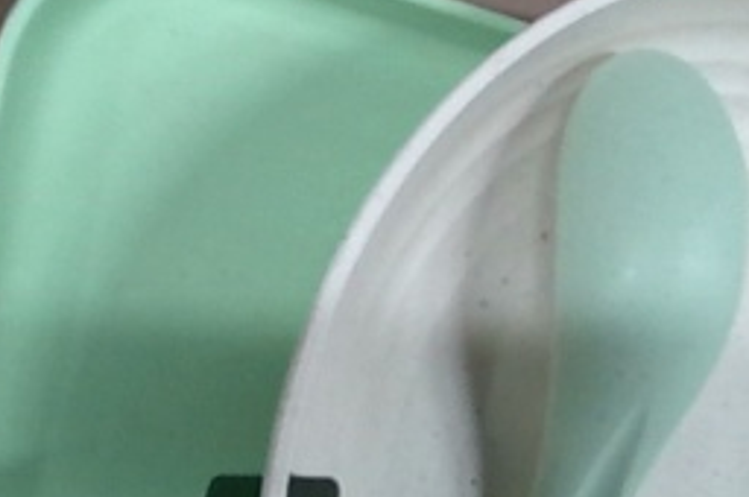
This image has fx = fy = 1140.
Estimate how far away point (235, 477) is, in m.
0.162
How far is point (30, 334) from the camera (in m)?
0.191
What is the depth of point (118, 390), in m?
0.196
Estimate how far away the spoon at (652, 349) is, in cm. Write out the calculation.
Actual span ≈ 2.7 cm
Opposite edges: (557, 337), (714, 357)
Apparent span = √((714 - 557)² + (357 - 337)²) = 158 px
Distance from the camera = focal length × actual span / apparent span = 1140 × 2.7 / 158 = 19.5 cm
